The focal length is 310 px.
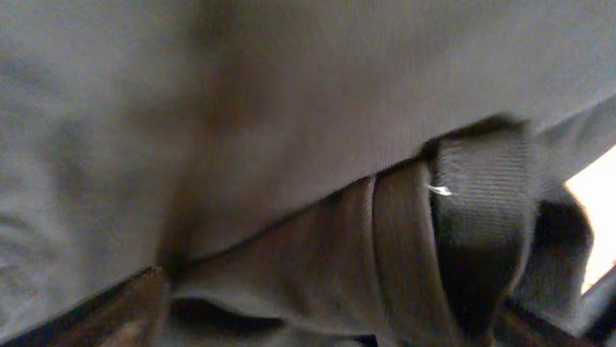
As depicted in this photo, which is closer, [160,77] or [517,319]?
[517,319]

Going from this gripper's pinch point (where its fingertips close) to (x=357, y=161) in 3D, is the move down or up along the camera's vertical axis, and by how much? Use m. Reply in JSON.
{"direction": "up", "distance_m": 0.038}

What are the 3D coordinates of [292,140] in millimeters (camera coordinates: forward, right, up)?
(103, -6, 11)

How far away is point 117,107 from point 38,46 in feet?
0.078

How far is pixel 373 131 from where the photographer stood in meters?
0.101

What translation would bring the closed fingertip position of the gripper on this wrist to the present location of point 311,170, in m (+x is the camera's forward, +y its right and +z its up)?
(0.010, 0.002, 0.035)

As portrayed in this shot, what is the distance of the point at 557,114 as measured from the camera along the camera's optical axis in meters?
0.104

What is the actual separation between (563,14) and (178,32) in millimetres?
116

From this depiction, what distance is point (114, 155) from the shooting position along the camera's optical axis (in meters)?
0.102

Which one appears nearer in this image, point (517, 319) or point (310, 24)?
point (517, 319)

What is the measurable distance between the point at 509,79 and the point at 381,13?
0.047m

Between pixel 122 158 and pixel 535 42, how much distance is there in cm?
13.6

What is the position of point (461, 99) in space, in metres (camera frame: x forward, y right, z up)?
(0.100, 0.049, 0.024)

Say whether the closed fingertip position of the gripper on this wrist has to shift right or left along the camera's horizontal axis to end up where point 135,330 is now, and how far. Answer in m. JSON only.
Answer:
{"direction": "left", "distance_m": 0.044}

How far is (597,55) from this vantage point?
3.87 inches

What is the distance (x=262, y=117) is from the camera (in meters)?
0.101

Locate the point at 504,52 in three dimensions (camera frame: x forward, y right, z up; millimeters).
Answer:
(95, 60, 38)

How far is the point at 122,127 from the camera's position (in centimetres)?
9.9

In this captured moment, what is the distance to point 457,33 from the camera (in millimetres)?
91

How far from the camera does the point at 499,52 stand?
0.095m

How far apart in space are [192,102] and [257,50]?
27mm

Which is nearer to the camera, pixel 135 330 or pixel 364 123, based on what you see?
pixel 135 330

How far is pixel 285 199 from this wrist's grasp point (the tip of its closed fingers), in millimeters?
29

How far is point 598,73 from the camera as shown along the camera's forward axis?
100 millimetres

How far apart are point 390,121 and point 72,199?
0.349 feet
